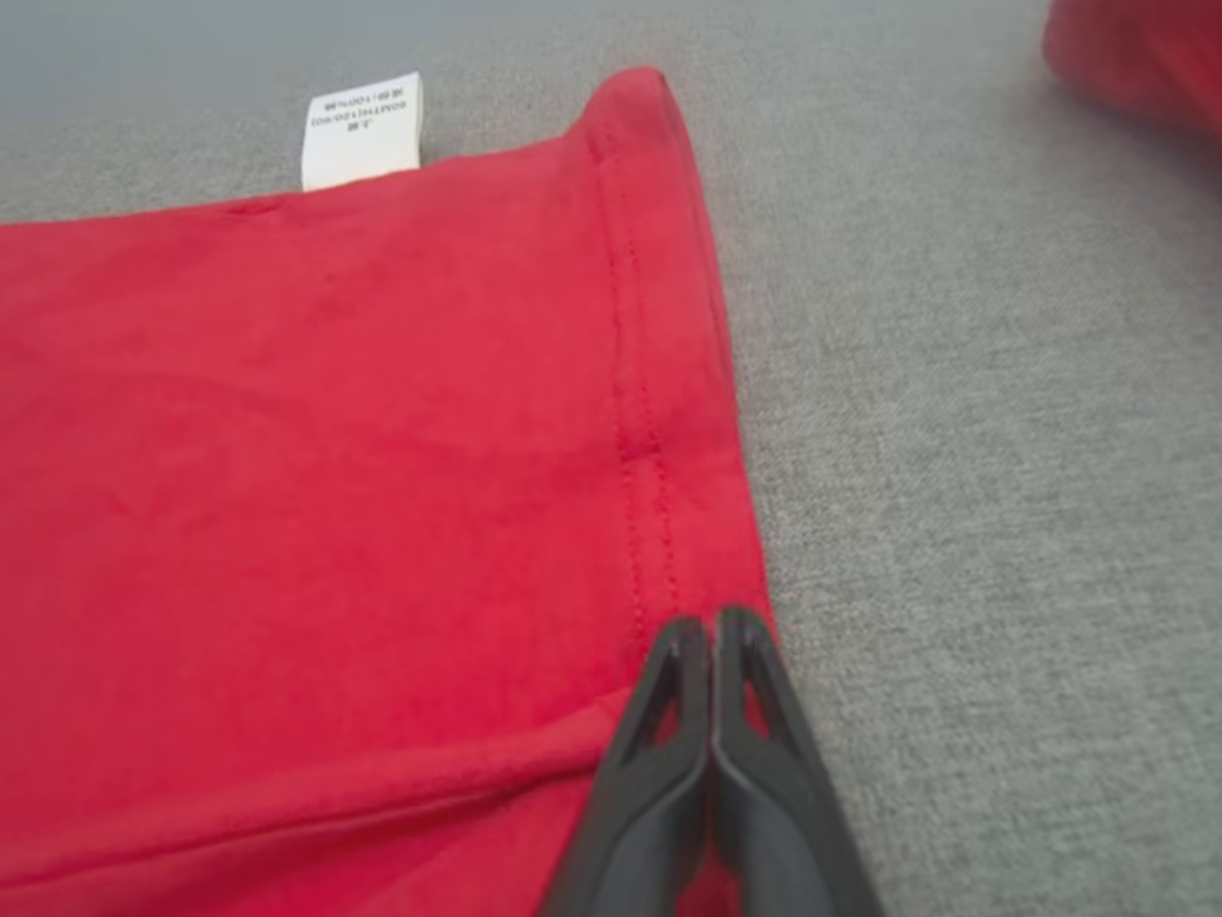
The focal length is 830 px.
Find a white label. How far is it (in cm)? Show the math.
Pixel: (363, 122)
Endpoints: (304, 145), (419, 119)
Apparent size = sqrt((419 - 304)^2 + (145 - 119)^2) = 118 px
Physical size ≈ 2.8 cm
Distance = focal length * physical size / apparent size = 830 * 2.8 / 118 = 19.7 cm
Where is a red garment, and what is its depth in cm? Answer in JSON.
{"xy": [186, 518], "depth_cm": 13.6}
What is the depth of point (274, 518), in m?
0.134
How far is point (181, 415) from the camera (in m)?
0.150
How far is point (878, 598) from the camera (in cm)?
11.6
